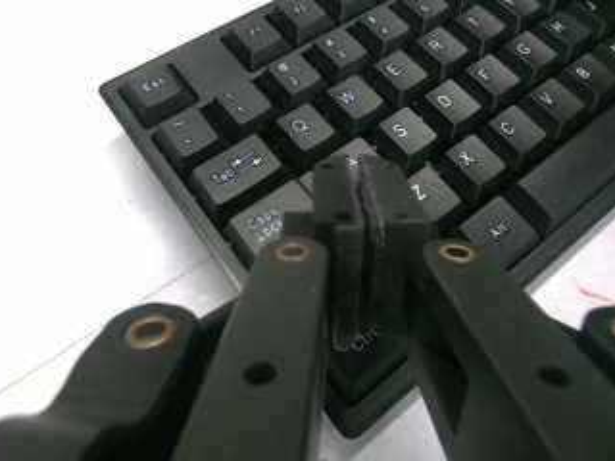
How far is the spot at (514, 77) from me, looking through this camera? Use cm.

13.1 centimetres.

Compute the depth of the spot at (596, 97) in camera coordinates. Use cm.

13.0 centimetres.

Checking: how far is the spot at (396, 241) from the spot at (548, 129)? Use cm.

8.8 centimetres.

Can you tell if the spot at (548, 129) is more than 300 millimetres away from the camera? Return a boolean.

False

